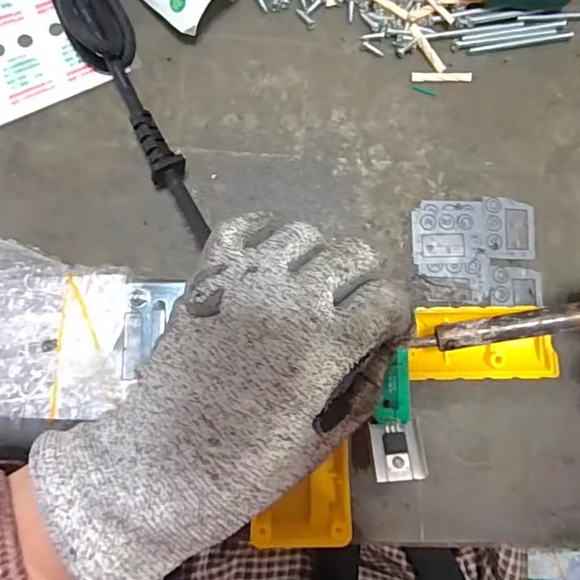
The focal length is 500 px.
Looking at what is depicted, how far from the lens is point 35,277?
0.231m

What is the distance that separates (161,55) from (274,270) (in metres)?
0.159

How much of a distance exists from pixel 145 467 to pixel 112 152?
6.44 inches

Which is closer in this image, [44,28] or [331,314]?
[331,314]

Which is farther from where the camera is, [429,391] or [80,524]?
[429,391]

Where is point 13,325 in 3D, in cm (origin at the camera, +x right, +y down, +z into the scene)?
(-12.5, 1.5, 23.1)

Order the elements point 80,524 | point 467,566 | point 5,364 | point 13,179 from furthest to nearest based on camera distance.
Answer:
1. point 467,566
2. point 13,179
3. point 5,364
4. point 80,524

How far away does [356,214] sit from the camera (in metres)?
0.270

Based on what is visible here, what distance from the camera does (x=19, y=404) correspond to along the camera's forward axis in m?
0.231

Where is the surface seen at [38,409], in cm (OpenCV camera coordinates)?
(-11.3, 5.3, 23.2)

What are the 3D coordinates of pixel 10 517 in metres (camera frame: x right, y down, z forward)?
(-0.095, 0.077, 0.180)

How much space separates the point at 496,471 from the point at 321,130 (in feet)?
0.670

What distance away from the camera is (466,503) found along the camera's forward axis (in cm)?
26.7

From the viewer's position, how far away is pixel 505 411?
27.2cm

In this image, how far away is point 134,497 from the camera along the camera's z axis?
17.5 centimetres

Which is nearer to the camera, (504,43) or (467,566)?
(504,43)

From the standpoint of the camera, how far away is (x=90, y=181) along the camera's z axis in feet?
0.854

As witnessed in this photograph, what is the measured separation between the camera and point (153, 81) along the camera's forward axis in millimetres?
264

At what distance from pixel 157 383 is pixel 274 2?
214mm

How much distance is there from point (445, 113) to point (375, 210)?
0.228 feet

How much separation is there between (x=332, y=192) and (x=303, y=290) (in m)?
0.106

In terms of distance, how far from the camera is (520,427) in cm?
27.2

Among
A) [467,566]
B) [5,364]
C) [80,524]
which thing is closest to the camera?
[80,524]
